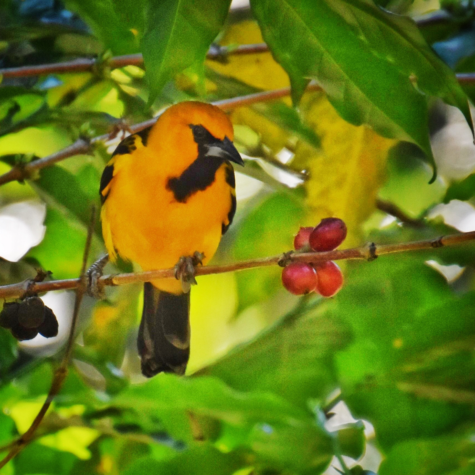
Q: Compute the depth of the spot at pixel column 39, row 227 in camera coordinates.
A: 57.9 centimeters.
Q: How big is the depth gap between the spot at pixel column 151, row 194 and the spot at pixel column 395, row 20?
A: 13.5 centimeters.
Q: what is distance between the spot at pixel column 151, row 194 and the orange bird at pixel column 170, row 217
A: 1.7 centimeters.
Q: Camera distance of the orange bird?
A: 55.3 centimeters.
